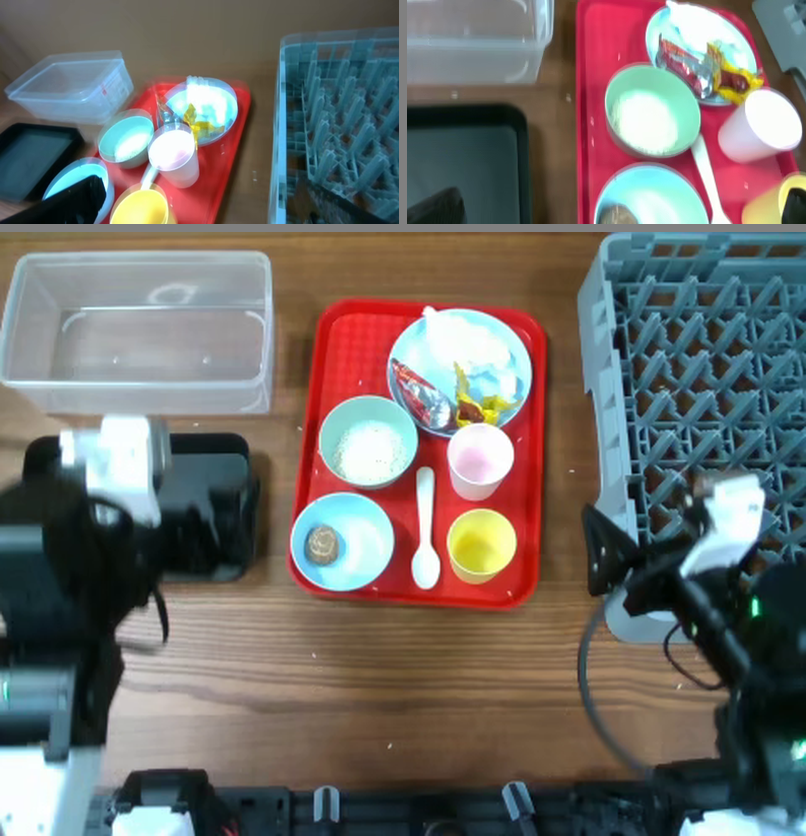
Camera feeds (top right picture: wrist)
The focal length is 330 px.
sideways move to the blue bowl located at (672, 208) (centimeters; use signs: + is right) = 5.1
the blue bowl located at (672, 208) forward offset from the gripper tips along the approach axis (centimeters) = 20.2
